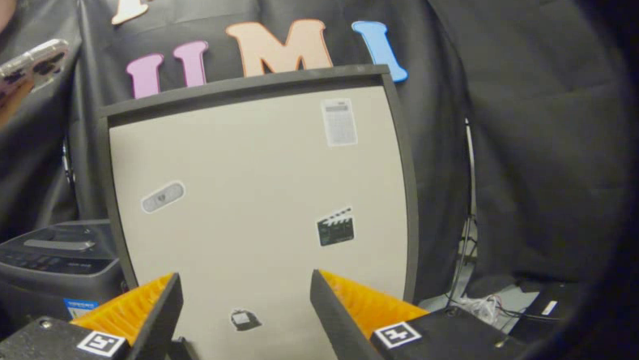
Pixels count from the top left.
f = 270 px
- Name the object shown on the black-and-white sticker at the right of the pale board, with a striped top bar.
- a clapperboard
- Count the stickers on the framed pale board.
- four
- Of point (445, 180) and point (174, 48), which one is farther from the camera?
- point (445, 180)
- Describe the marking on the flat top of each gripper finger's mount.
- Each one has a square black-and-white fiducial marker.
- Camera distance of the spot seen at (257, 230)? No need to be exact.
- 271 mm
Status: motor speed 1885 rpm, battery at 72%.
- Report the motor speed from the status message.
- The motor speed is 1885 rpm.
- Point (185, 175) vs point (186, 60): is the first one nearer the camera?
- yes
